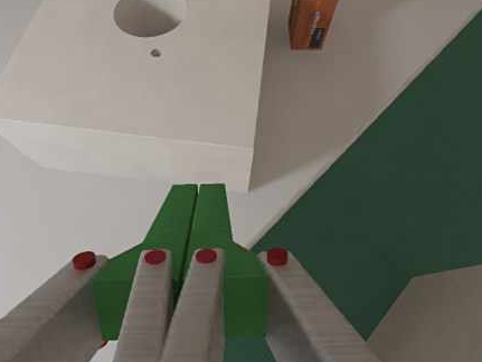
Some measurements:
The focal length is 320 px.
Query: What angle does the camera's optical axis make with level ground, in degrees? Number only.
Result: 69
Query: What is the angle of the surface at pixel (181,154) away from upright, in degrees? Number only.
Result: 0
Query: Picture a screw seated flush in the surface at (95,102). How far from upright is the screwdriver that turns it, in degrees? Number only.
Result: 0
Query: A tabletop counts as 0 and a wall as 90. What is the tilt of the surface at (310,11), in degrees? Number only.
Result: 90
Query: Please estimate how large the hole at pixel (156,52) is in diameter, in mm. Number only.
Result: 8
